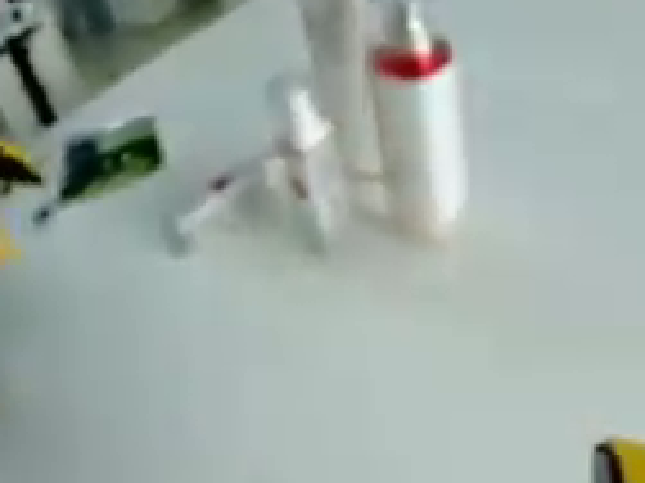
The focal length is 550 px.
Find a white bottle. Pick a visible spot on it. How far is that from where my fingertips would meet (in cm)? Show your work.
Where the fingertips would meet: pixel (326, 414), depth ≈ 12.8 cm
White bottle: pixel (415, 75), depth ≈ 28.9 cm
Ahead = object depth − fingertip depth = 28.9 − 12.8 = 16.1 cm
Right of the fingertips ≈ 6.2 cm
Down from the fingertips ≈ -11.9 cm
Total distance = √(ahead² + right² + down²) = √(16.1² + 6.2² + (-11.9)²) = 21.0 cm
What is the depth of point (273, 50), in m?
0.727
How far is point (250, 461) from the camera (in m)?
0.255
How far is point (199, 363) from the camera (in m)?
0.318
